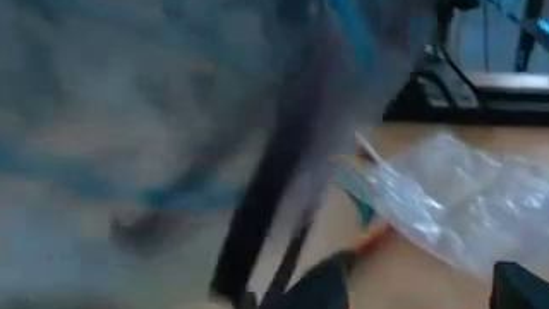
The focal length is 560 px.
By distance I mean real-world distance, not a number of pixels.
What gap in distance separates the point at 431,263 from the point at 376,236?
0.145 ft

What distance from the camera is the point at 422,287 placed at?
1.118ft

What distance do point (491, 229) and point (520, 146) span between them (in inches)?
6.58

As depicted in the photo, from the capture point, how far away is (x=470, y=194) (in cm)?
43.7

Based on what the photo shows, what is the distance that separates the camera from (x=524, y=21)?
2660 millimetres

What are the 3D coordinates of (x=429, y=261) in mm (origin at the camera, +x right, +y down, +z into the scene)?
(105, 73, 364)

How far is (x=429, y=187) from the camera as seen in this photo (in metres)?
0.45

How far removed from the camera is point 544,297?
78 millimetres

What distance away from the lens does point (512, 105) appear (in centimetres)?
58.5

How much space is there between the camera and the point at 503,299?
0.09 m

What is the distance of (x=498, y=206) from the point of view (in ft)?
1.38

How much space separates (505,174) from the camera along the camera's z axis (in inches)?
18.30

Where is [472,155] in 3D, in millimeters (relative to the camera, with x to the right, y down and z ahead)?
(183, 0, 495)

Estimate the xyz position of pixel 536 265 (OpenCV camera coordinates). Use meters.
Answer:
(0.177, 0.075, 0.353)
